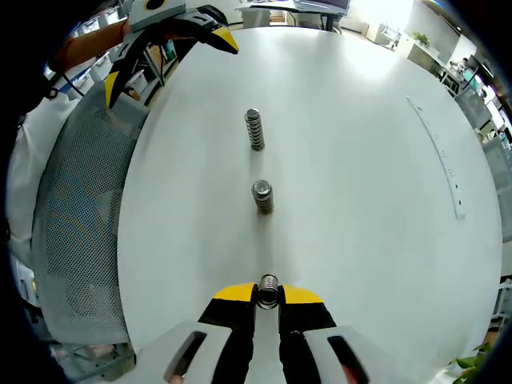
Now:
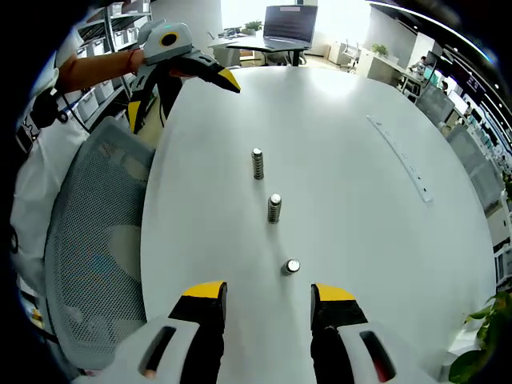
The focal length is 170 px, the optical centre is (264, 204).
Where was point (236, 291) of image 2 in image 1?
[207, 288]
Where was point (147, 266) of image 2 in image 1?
[124, 241]
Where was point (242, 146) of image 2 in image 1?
[247, 106]
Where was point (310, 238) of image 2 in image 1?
[310, 240]
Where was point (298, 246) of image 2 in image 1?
[293, 248]
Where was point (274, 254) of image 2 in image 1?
[259, 251]
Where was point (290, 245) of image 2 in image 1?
[282, 244]
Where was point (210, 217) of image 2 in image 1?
[191, 192]
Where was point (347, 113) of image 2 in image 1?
[384, 88]
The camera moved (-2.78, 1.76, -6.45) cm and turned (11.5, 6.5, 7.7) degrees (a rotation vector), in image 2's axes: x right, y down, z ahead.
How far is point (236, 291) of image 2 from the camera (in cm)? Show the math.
Same point in image 1: (207, 288)
Lens distortion: too large to triangulate
Estimated depth ≈ 19.7 cm
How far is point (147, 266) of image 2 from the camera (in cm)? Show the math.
Same point in image 1: (124, 241)
Lens distortion: too large to triangulate
Estimated depth ≈ 20.4 cm
